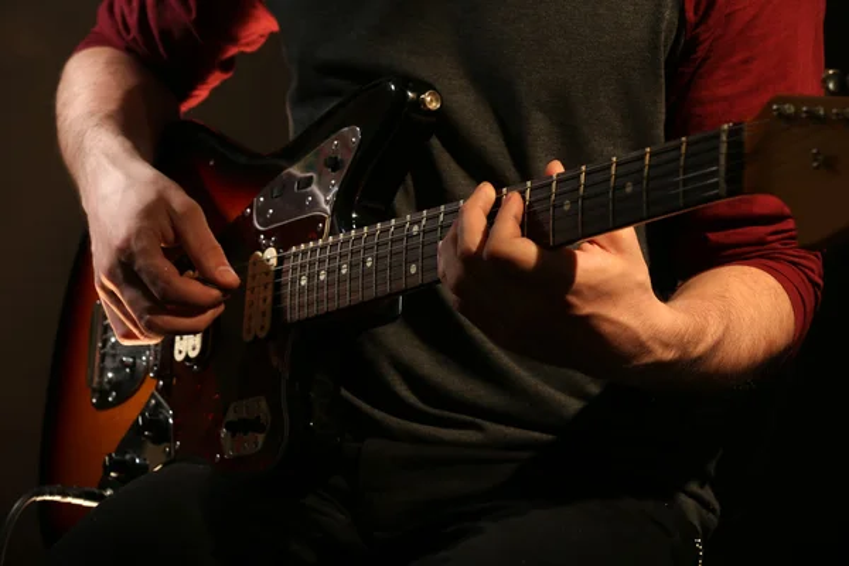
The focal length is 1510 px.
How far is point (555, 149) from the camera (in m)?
1.330
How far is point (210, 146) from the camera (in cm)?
154.5
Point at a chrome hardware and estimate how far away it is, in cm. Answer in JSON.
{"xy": [307, 181], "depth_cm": 137.8}
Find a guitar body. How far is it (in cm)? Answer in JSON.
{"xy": [253, 333], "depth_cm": 138.0}
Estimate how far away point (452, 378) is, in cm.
131.9
